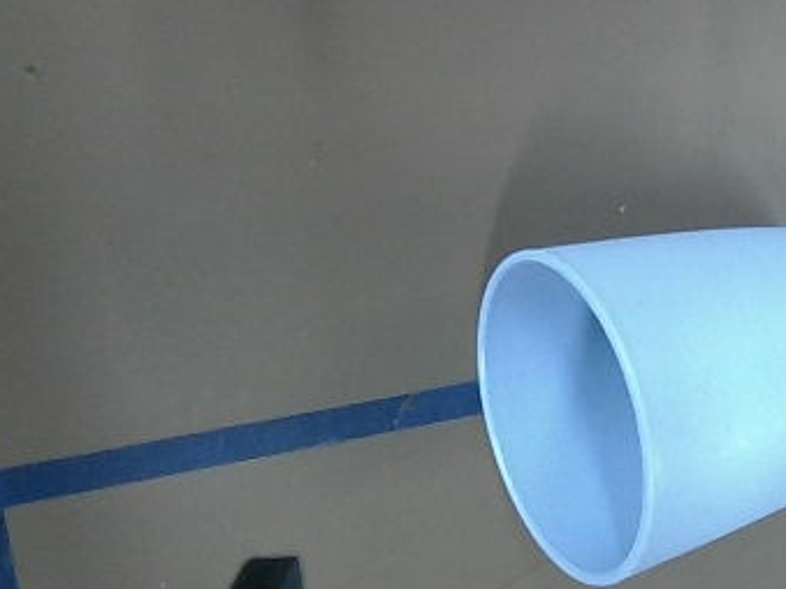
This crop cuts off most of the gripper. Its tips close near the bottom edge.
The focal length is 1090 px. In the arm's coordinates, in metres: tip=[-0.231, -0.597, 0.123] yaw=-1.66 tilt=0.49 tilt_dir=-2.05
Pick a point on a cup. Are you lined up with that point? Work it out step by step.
Cup: pixel (678, 383)
Spot straight below the gripper: (375, 301)
Gap right in the picture ≈ 0.042 m
Gap up in the picture ≈ -0.001 m
Picture right, in the arm's axes = (cos(yaw), sin(yaw)) = (cos(-1.66), sin(-1.66)) = (-0.089, -0.996)
Picture up, in the arm's axes = (-sin(yaw), cos(yaw)) = (0.996, -0.089)
Move = gap right × picture right + gap up × picture up = 0.042 × (-0.089, -0.996) + (-0.001) × (0.996, -0.089) = (-0.005, -0.042) m
New position = tip + move = (-0.231, -0.597) + (-0.005, -0.042) = (-0.236, -0.639) m
Length of the move = √((-0.005)² + (-0.042)²) = 0.042 m
Lined up (within 0.02 m)? 0.042 ≥ 0.02, so no
